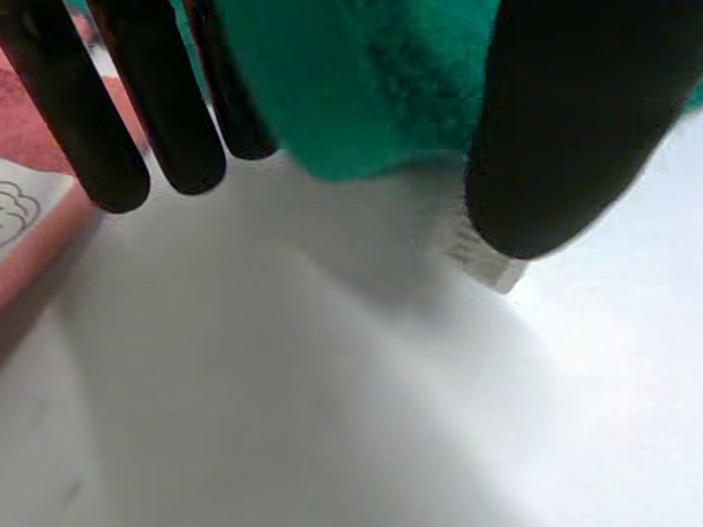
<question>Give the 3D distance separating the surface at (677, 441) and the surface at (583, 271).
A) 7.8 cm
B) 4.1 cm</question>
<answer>B</answer>
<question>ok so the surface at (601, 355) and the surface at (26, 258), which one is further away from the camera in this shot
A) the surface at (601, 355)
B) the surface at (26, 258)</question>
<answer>B</answer>
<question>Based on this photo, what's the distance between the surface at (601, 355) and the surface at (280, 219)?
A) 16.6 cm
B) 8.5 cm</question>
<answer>B</answer>
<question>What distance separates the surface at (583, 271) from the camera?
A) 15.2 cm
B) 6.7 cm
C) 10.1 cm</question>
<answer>A</answer>
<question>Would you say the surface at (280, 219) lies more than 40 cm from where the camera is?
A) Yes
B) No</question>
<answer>B</answer>
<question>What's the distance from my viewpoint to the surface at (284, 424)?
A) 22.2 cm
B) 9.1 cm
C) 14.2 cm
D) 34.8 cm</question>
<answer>C</answer>
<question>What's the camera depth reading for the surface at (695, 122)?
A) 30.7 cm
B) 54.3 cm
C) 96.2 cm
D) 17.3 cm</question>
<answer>D</answer>
